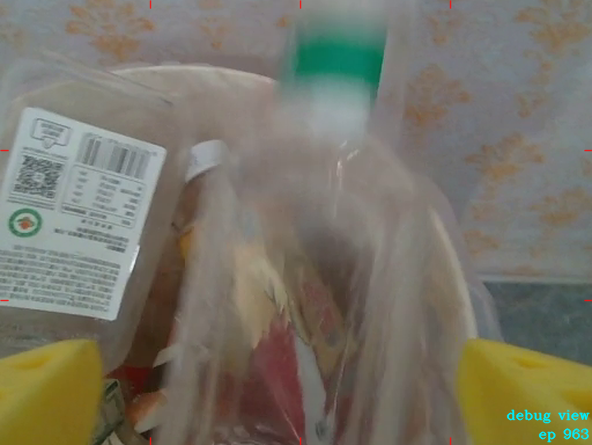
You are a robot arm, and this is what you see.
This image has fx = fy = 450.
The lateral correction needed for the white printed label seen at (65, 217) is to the left.
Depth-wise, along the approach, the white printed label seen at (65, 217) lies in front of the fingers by 10.3 cm.
